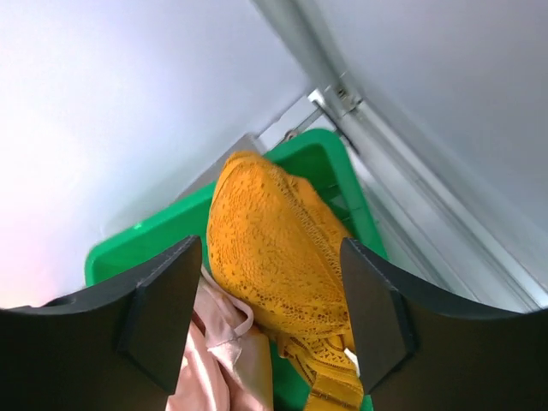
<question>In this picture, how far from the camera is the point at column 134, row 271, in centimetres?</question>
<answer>About 10.2 centimetres from the camera.</answer>
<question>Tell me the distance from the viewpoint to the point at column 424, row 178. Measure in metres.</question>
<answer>About 0.249 metres.</answer>
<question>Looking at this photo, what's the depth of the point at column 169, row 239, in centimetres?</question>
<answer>Around 29.5 centimetres.</answer>
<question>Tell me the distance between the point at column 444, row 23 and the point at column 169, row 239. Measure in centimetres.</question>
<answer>25.6 centimetres</answer>
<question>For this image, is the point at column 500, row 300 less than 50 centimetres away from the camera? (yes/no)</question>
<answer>Yes.</answer>
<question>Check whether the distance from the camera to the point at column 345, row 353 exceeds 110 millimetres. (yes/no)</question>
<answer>Yes.</answer>
